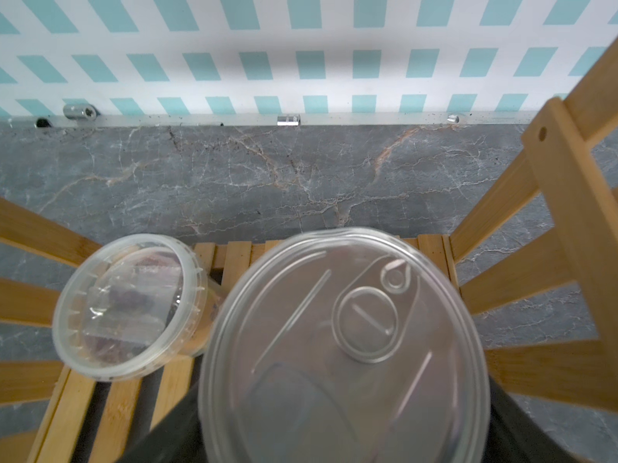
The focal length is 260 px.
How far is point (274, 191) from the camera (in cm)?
26.4
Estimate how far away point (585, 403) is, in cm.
9.4
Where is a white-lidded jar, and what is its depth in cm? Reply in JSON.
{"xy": [140, 299], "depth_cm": 14.0}
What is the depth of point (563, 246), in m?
0.095
